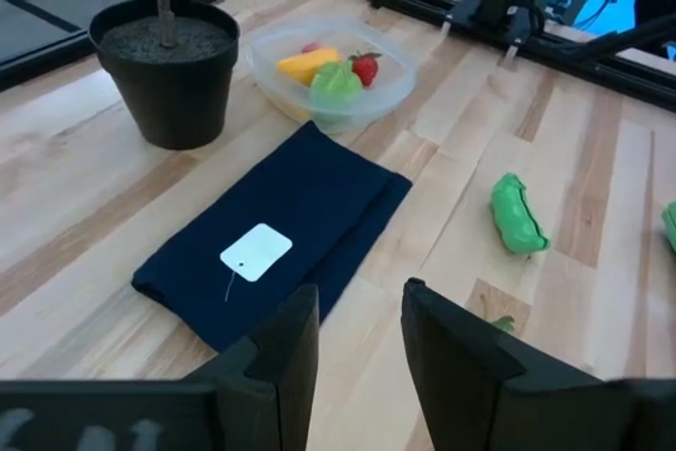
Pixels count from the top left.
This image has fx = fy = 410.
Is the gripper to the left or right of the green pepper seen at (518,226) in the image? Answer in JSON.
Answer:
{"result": "left"}
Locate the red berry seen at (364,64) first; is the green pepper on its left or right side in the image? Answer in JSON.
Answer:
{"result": "right"}
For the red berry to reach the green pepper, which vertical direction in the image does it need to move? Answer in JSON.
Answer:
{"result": "down"}
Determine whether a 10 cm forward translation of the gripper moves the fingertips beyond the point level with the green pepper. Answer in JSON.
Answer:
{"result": false}
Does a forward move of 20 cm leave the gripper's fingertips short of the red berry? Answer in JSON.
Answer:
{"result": true}
